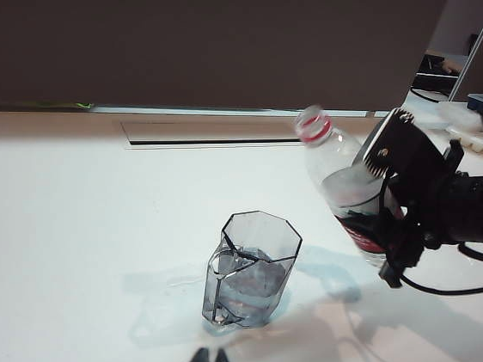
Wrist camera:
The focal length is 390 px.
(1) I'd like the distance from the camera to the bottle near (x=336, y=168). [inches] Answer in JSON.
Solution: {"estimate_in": 14.2}
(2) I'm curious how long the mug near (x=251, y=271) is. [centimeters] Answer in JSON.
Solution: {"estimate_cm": 12.3}
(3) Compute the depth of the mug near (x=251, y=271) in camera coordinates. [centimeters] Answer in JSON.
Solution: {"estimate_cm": 35.4}
